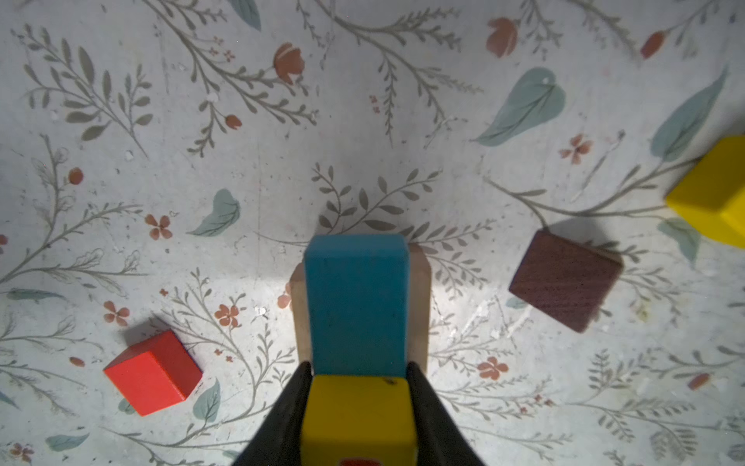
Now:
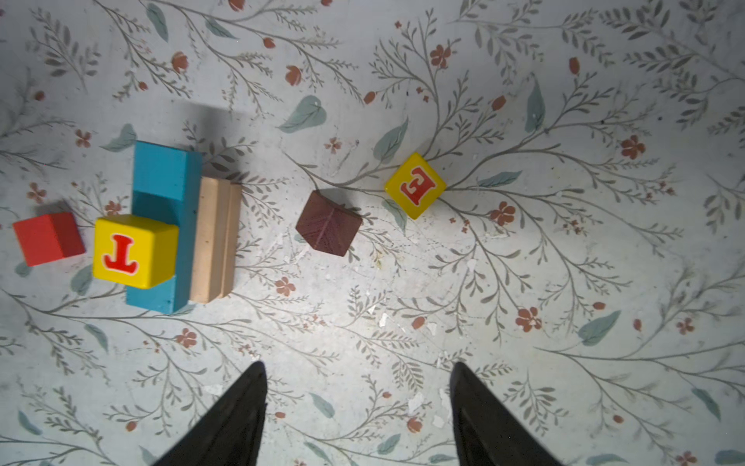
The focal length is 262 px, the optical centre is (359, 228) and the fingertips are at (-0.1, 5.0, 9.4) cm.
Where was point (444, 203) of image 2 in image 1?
out of view
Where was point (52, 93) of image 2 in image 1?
[94, 168]
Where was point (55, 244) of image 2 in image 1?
[168, 384]
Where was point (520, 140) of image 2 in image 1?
out of view
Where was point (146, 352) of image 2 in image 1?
out of view
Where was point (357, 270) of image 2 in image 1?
[606, 330]
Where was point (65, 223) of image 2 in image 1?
[170, 350]
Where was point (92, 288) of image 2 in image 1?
[222, 412]
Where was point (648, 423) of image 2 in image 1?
out of view
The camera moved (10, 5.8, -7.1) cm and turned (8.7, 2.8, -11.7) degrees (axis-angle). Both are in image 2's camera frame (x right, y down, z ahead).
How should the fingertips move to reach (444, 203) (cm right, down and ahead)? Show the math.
In image 1: out of view, so can't triangulate
Depth by eye ≈ 18.2 cm
Right of the camera ≈ 6.0 cm
Down from the camera ≈ -1.6 cm
From the fingertips = (right, down, depth) − fingertips = (6.0, -1.6, 18.2) − (-0.1, 5.0, 9.4) = (6.1, -6.6, 8.8) cm
Between the fingers? no
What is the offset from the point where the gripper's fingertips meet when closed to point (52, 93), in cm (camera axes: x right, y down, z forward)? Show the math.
In image 1: (94, 168)
Lens distortion: small, but non-square pixels can throw off triangulation
Depth by eye ≈ 18.2 cm
Right of the camera ≈ -21.4 cm
Down from the camera ≈ -8.8 cm
From the fingertips = (right, down, depth) − fingertips = (-21.4, -8.8, 18.2) − (-0.1, 5.0, 9.4) = (-21.3, -13.8, 8.8) cm
Between the fingers? no
